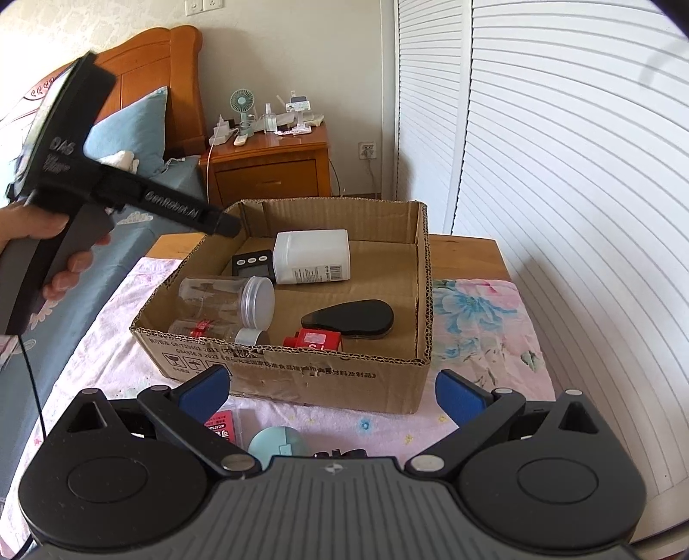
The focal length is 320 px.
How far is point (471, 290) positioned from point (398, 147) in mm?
1207

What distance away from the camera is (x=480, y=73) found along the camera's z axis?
484 mm

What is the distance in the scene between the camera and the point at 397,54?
106.3 centimetres

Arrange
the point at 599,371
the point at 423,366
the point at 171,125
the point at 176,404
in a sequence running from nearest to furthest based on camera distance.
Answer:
the point at 176,404
the point at 423,366
the point at 599,371
the point at 171,125

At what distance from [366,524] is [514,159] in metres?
0.589

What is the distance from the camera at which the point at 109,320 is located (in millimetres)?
363

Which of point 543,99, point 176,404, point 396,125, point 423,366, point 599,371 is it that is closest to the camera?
point 176,404

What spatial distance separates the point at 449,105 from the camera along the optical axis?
0.714 m

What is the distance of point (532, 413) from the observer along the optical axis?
7.6cm

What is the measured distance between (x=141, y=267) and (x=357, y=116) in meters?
1.244

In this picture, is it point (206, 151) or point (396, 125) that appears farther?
point (396, 125)

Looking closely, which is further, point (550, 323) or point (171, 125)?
point (171, 125)

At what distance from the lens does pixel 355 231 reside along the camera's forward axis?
16.59 inches

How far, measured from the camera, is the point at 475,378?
0.272 meters

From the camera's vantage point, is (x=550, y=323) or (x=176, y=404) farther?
(x=550, y=323)

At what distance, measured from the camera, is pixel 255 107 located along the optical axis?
1207 millimetres

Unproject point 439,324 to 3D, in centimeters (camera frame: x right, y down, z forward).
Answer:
(11.1, 3.1, 32.5)

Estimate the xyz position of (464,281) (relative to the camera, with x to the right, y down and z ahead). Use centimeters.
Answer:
(16.0, -1.7, 36.8)

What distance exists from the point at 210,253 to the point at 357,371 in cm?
24.6

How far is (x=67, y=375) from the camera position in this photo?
29.5 cm

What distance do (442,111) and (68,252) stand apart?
93.5 cm

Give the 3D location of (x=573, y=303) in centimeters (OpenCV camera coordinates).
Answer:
(33.9, 1.2, 36.0)

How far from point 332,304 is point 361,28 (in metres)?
1.355
